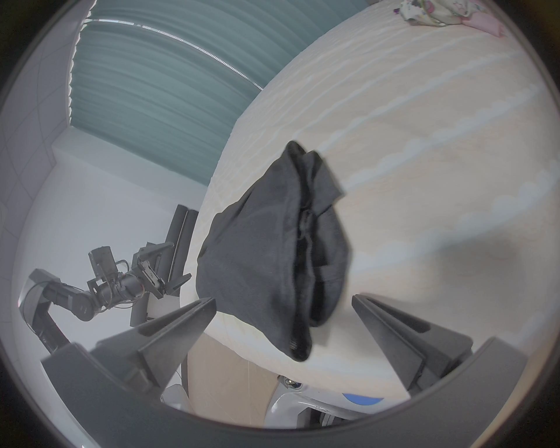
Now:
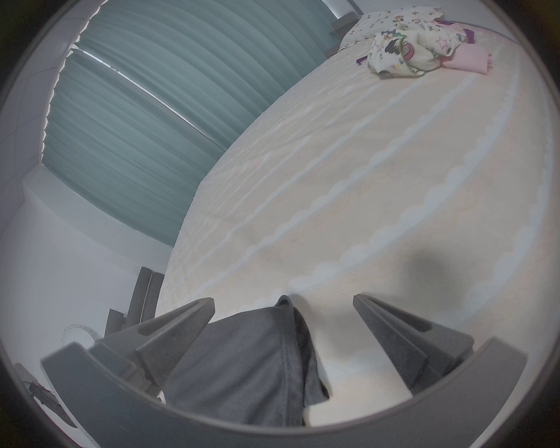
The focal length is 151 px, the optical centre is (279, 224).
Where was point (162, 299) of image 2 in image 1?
[202, 215]
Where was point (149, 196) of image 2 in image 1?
[186, 138]
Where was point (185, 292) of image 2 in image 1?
[229, 191]
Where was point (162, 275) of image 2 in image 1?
[196, 211]
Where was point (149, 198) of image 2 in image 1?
[186, 140]
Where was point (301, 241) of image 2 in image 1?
[339, 113]
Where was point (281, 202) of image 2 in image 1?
[323, 100]
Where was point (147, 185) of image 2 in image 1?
[184, 127]
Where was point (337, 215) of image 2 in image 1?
[365, 95]
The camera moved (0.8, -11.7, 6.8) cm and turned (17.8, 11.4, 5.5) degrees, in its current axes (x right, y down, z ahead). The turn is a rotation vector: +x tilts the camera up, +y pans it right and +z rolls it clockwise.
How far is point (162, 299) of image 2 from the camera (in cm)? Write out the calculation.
Same point in image 1: (202, 215)
Lens distortion: too large to triangulate
Depth by eye ≈ 47.1 cm
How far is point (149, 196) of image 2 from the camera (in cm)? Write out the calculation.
Same point in image 1: (186, 138)
Lens distortion: too large to triangulate
Depth by eye ≈ 141.1 cm
